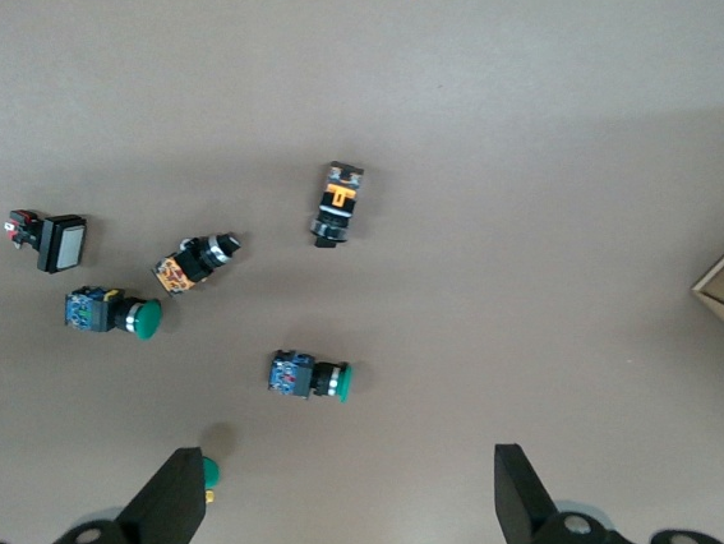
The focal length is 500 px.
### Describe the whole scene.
Several small switch-like parts with black bodies lie scattered on a plain pale surface, some with green caps and some with orange or blue sections. Two dark gripper fingers reach in from the bottom edge, and the corner of a wooden-looking object shows at the right edge.

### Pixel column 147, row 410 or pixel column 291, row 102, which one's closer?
pixel column 291, row 102

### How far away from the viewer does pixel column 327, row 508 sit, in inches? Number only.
22.1

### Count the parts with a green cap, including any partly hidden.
There are three parts with a green cap.

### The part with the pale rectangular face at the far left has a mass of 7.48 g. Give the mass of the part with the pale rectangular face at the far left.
Its mass is 7.48 g.

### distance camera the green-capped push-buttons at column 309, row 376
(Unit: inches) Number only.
19.0

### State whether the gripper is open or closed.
It is open.

